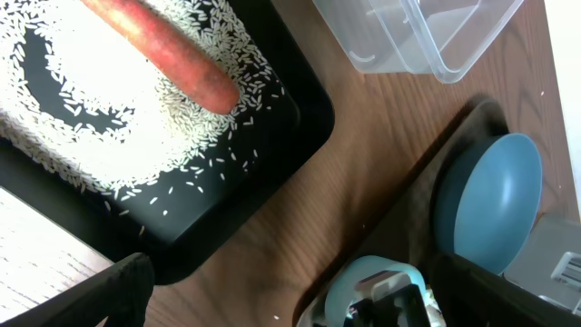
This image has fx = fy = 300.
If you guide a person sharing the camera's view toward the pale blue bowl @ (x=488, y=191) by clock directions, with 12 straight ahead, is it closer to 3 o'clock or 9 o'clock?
3 o'clock
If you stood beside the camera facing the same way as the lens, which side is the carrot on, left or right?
left
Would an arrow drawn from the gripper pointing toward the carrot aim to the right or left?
left
